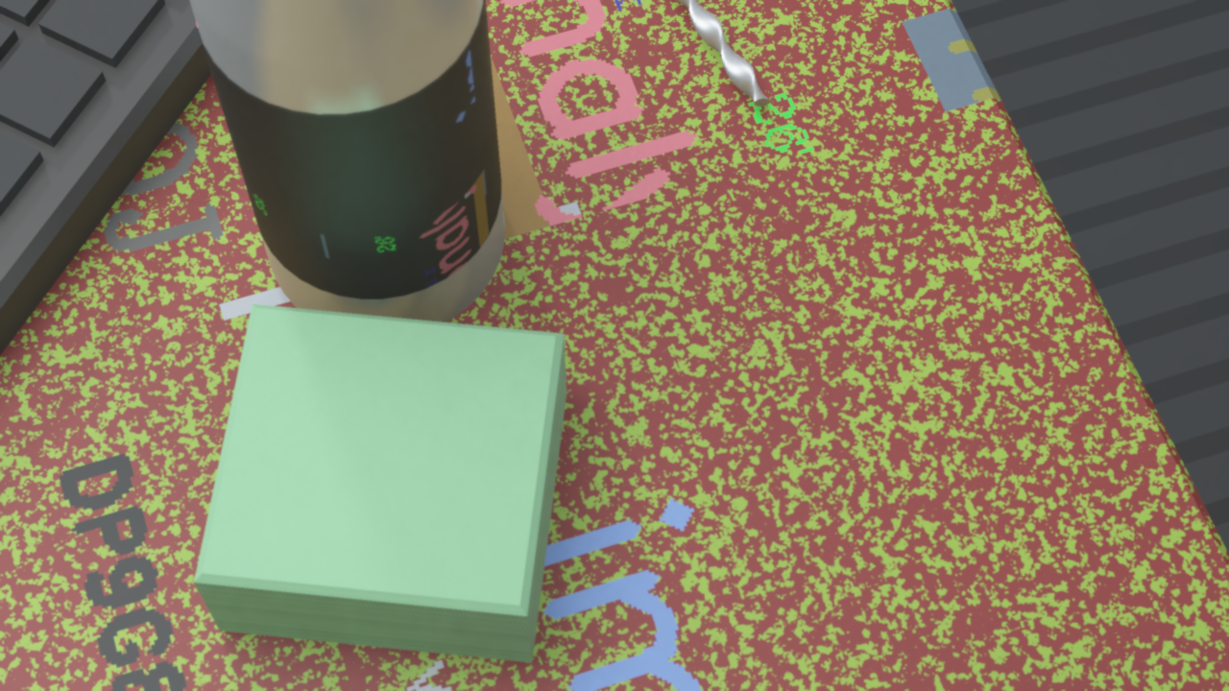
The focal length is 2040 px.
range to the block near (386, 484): 12.5in
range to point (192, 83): 14.7in
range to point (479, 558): 12.3in
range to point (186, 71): 14.6in
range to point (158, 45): 14.5in
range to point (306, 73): 11.2in
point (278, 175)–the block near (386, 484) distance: 2.0in
